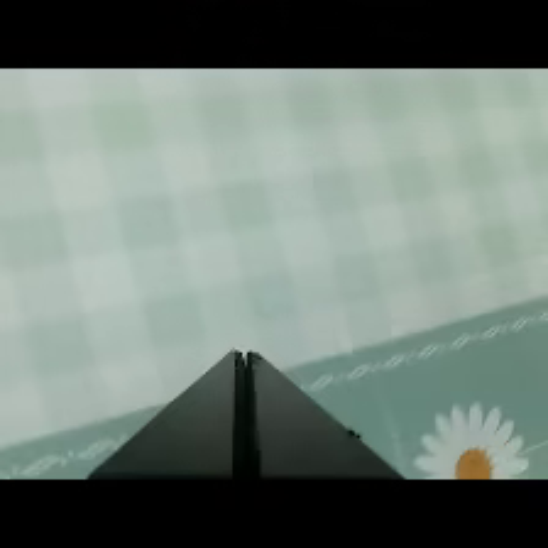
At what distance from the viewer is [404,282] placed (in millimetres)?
472

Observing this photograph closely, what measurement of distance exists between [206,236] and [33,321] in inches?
5.14

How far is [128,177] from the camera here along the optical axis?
16.05 inches

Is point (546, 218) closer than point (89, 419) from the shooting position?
No

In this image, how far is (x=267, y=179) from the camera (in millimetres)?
445

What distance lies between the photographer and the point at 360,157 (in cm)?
46.8

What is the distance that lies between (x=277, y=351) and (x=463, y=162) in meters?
0.233

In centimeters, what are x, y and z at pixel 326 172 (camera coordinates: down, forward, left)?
(-8.7, 46.0, -5.6)

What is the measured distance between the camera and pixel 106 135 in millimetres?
403

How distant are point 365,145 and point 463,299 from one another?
0.152 m

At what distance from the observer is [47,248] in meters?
0.384

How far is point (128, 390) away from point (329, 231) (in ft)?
0.628

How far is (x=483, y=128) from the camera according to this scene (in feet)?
1.675

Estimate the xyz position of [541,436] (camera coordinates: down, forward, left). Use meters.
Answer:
(0.131, 0.502, -0.245)

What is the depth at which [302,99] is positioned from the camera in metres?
0.455

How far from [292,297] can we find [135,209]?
0.130 m

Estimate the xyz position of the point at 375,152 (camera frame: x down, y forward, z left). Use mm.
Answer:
(-105, 472, -96)

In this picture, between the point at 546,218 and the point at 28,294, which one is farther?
the point at 546,218

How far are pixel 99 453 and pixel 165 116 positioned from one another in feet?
0.773

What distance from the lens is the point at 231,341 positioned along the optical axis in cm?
41.7
